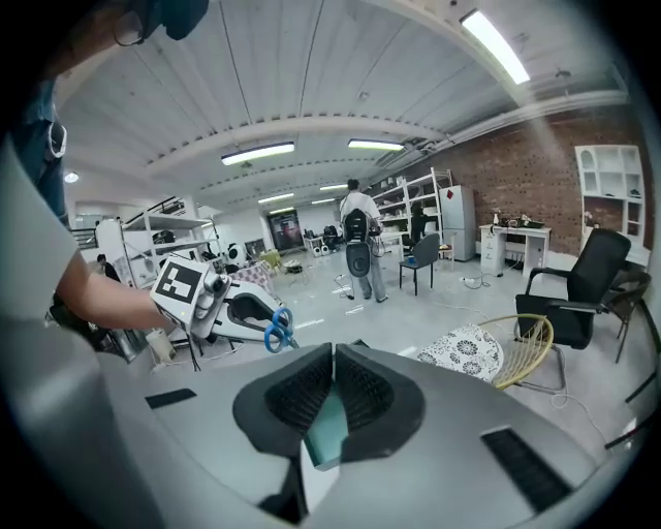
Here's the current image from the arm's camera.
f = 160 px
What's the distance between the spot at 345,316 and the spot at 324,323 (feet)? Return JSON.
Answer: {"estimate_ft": 1.4}
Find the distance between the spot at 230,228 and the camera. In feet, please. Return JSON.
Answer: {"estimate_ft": 24.6}
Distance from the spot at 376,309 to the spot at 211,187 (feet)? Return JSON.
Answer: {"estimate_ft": 23.7}
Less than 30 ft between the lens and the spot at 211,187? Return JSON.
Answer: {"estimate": true}
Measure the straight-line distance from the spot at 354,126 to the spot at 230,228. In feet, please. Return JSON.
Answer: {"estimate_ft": 25.0}
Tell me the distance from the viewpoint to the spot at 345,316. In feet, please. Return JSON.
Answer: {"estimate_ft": 9.4}
